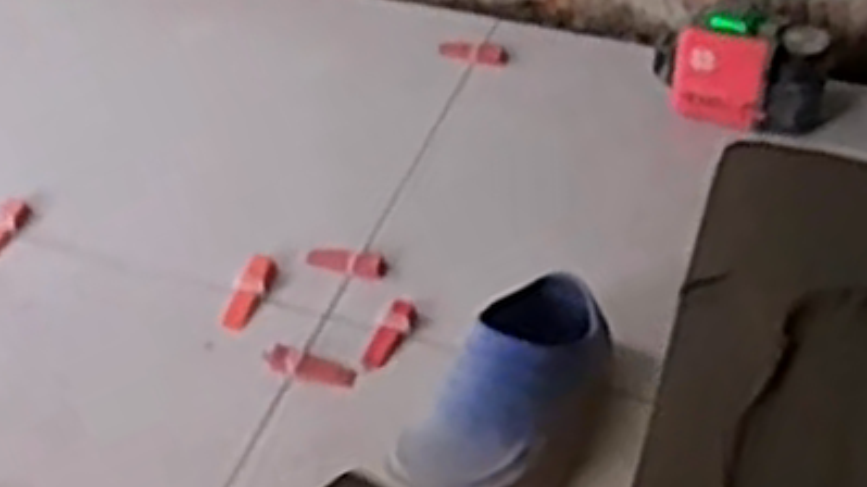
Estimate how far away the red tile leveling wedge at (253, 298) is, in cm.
134.1
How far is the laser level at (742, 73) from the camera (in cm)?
143.5
